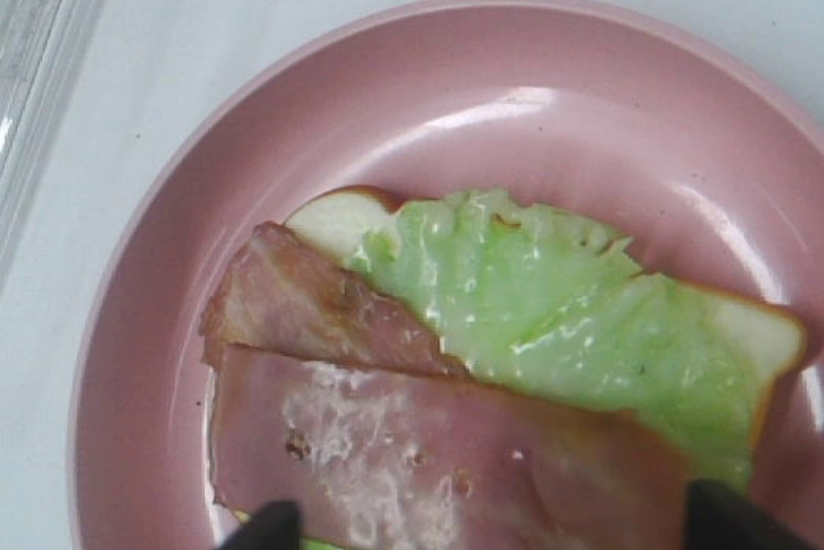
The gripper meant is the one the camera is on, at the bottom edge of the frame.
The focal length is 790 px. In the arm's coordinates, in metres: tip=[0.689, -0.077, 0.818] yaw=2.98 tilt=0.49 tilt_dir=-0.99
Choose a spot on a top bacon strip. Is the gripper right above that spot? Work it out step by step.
Top bacon strip: at (449, 484)
Where the gripper would land: (551, 490)
Error right in the image ≈ -0.023 m
Error up in the image ≈ -0.001 m
Image right, in the arm's axes = (cos(yaw), sin(yaw)) = (cos(2.98), sin(2.98)) = (-0.987, 0.161)
Image up, in the arm's axes = (-sin(yaw), cos(yaw)) = (-0.161, -0.987)
Move = error right × image right + error up × image up = -0.023 × (-0.987, 0.161) + (-0.001) × (-0.161, -0.987) = (0.023, -0.003) m
New position = tip + move = (0.689, -0.077) + (0.023, -0.003) = (0.712, -0.080) m
Length of the move = √(0.023² + (-0.003)²) = 0.023 m
Lined up (within 0.02 m)? 0.023 ≥ 0.02, so no
